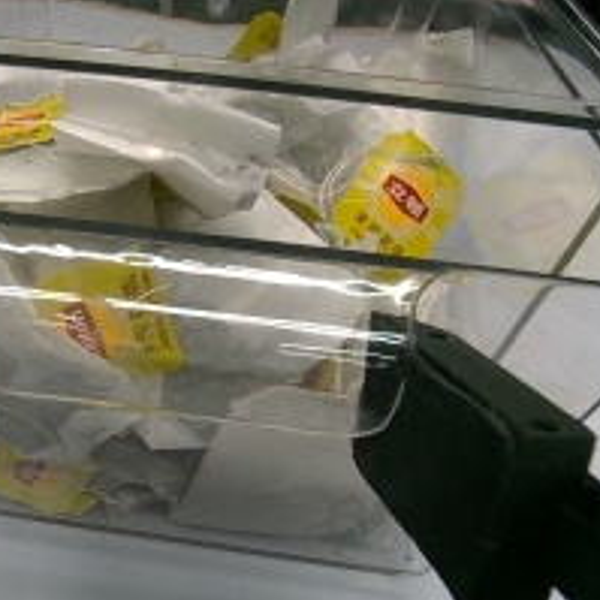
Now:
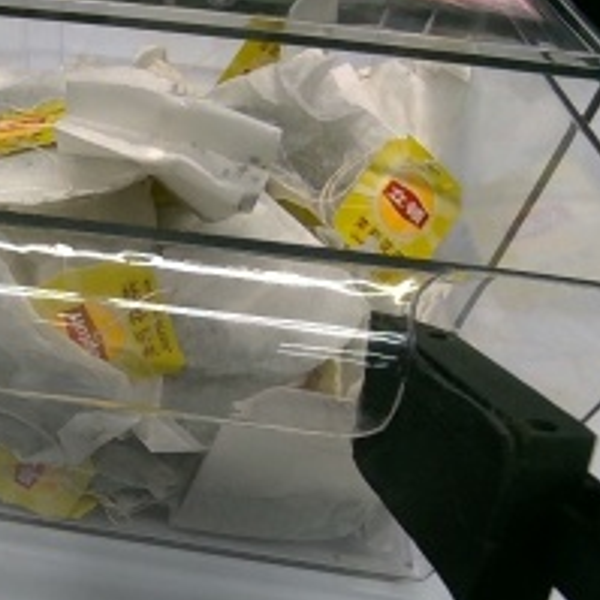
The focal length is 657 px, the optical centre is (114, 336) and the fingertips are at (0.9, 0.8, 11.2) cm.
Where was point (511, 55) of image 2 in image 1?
[549, 110]
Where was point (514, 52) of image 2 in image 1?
[553, 106]
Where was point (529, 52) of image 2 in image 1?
[571, 106]
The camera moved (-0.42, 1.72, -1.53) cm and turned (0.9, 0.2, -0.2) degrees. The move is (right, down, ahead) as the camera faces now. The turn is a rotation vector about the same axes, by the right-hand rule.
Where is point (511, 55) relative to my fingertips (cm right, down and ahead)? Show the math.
Match in image 1: (549, 110)
Lens distortion: small
Without the rotation = (549, 110) rotated by (-0.9, -0.2, 0.2) degrees = (544, 123)
Shift in y = 123 - 55 = 68 px
Pixels from centre = 123 - 336 = -213 px
Depth = (focal length * move down - pixels from centre * move ahead) / shift = (657 * 1.72 - (-213) * (-1.53)) / 68 = (1130.04 - 325.89) / 68 = 804.15 / 68 = 11.8 cm
Right of the camera = (x - centre x) * depth / focal length = (511 - 114) * 11.8 / 657 = 7.1 cm
Down from the camera = (y - centre y) * depth / focal length = (55 - 336) * 11.8 / 657 = -5.0 cm
Offset = (right, down, depth) - fingertips = (7.1, -5.0, 11.8) - (0.9, 0.8, 11.2) = (6.2, -5.8, 0.6) cm
Between the fingers? no
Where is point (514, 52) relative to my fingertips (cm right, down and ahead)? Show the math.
Match in image 1: (553, 106)
Lens distortion: small
Without the rotation = (553, 106) rotated by (-0.9, -0.2, 0.2) degrees = (548, 120)
Shift in y = 120 - 52 = 68 px
Pixels from centre = 120 - 336 = -216 px
Depth = (focal length * move down - pixels from centre * move ahead) / shift = (657 * 1.72 - (-216) * (-1.53)) / 68 = (1130.04 - 330.48) / 68 = 799.56 / 68 = 11.8 cm
Right of the camera ≈ 7.3 cm
Down from the camera ≈ -5.2 cm
Offset = (right, down, depth) - fingertips = (7.3, -5.2, 11.8) - (0.9, 0.8, 11.2) = (6.4, -6.0, 0.6) cm
Between the fingers? no
